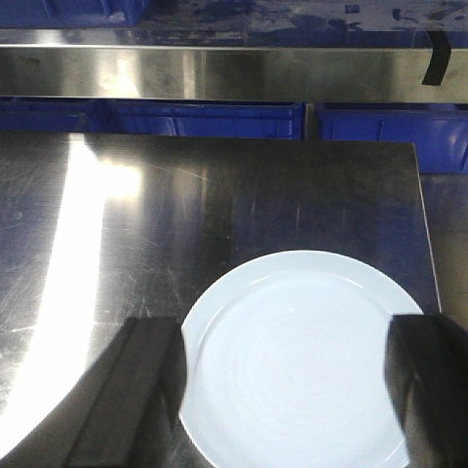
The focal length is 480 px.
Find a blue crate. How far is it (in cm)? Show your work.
Position in the image: (152, 117)
Opposite edges: (115, 117), (302, 121)
Span in the image = sqrt((302 - 115)^2 + (121 - 117)^2) = 187 px
True span ≈ 38.1 cm
Distance = focal length * true span / span in the image = 480 * 38.1 / 187 = 97.8 cm
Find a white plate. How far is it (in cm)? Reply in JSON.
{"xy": [287, 335], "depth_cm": 36.1}
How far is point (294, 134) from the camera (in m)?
0.974
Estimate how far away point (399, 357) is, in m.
0.099
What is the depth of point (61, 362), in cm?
35.5
